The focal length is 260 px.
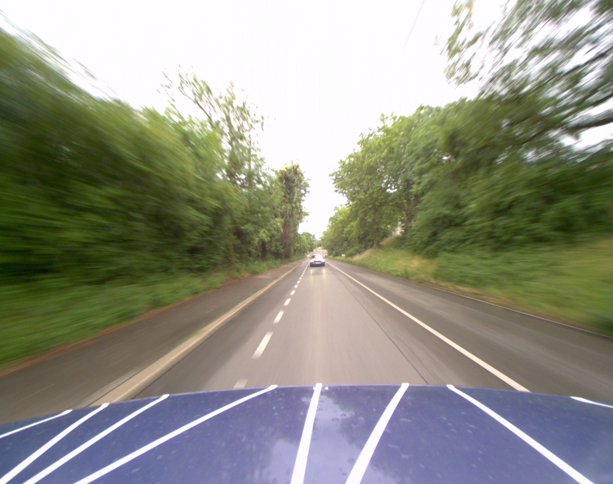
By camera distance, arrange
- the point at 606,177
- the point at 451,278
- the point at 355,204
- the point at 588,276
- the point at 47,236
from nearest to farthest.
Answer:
1. the point at 47,236
2. the point at 588,276
3. the point at 606,177
4. the point at 451,278
5. the point at 355,204

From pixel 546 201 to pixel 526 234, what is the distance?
1833 millimetres

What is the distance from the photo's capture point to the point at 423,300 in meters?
8.88

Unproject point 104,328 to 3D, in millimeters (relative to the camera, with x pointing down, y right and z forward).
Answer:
(1565, -3588, 4687)

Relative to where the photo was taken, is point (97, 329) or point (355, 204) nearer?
point (97, 329)

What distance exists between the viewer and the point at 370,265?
2691cm

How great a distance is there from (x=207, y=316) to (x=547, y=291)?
30.2ft

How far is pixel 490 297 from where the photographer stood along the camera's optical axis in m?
8.15

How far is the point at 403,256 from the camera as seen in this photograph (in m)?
21.7

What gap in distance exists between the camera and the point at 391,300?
8.87 metres

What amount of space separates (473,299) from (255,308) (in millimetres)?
7610

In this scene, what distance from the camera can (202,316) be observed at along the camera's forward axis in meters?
6.59

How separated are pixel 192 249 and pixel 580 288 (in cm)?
1202

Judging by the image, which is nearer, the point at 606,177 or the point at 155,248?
the point at 155,248

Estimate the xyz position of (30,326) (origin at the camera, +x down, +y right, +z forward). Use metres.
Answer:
(1.33, -4.30, 4.17)

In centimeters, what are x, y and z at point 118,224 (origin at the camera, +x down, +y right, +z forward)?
(-35, -409, 584)

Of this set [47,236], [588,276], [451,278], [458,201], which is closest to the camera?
[47,236]

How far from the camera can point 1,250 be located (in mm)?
4088

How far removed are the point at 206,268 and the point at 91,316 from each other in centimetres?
636

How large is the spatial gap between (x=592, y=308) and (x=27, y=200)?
10.8 metres

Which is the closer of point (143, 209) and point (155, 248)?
point (143, 209)

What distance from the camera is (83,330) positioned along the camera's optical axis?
4.50 metres

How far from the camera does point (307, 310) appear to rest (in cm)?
739
